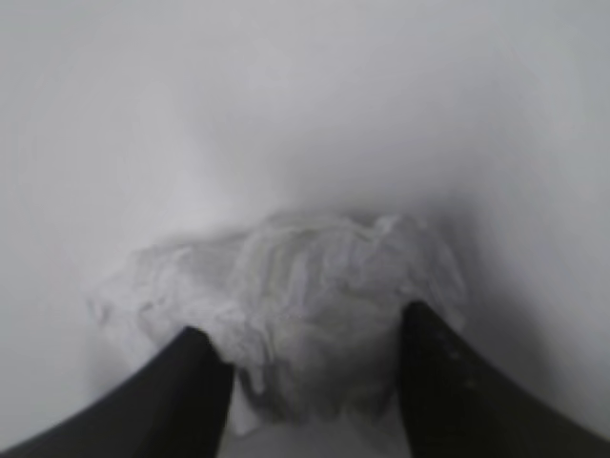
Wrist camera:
Find a white table. Give the pixel, then the depth in cm.

305,95, 12.4 cm

Give the pixel coordinates of the crumpled white tissue wad.

287,305

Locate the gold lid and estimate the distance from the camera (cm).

I can't spot any gold lid.

